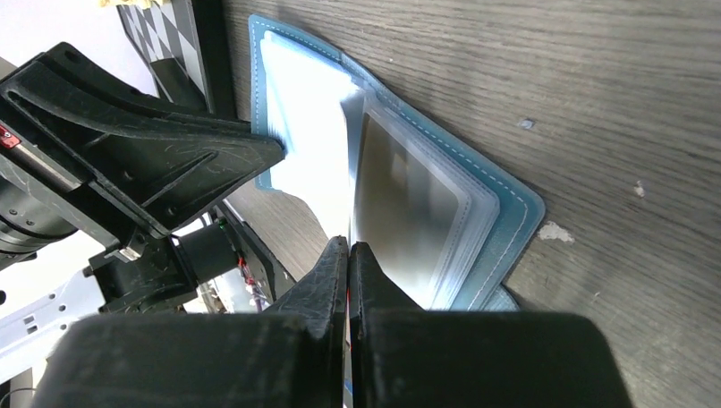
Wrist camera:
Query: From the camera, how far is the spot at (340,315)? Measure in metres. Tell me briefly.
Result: Its depth is about 0.076 m.
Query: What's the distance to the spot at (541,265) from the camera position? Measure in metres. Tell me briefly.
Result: 0.119 m, roughly.
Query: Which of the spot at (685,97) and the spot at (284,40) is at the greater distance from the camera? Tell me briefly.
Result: The spot at (284,40) is the more distant one.
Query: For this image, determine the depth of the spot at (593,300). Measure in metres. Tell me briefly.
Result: Around 0.109 m.
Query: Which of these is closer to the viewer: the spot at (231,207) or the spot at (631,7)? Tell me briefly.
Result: The nearer one is the spot at (631,7).
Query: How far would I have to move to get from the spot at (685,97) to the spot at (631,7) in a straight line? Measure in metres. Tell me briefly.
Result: Around 0.021 m.
